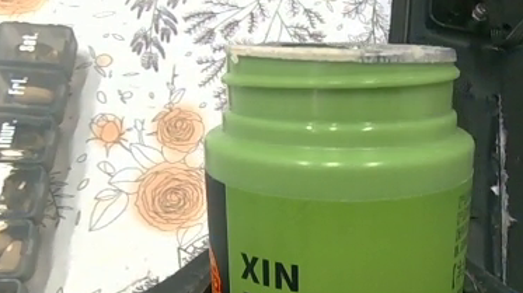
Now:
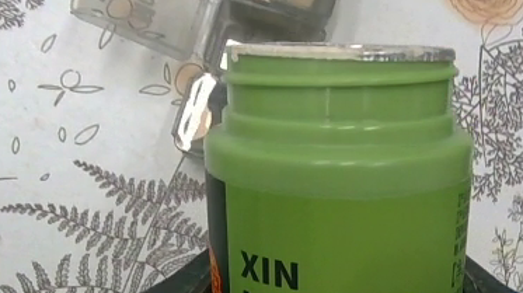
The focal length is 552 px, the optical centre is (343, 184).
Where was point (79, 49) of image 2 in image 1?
out of view
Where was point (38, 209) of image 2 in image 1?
out of view
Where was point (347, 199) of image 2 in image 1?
moved
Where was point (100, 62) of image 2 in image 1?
out of view
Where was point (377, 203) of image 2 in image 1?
moved
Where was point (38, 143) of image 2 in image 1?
out of view
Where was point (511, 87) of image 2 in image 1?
hidden
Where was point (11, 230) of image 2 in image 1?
out of view
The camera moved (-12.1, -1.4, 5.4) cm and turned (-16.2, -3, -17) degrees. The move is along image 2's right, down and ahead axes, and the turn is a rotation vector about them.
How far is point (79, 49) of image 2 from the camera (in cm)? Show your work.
Match in image 1: out of view, so can't triangulate
Depth: about 19.6 cm
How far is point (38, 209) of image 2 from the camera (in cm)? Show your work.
Match in image 1: out of view, so can't triangulate
Depth: about 18.9 cm
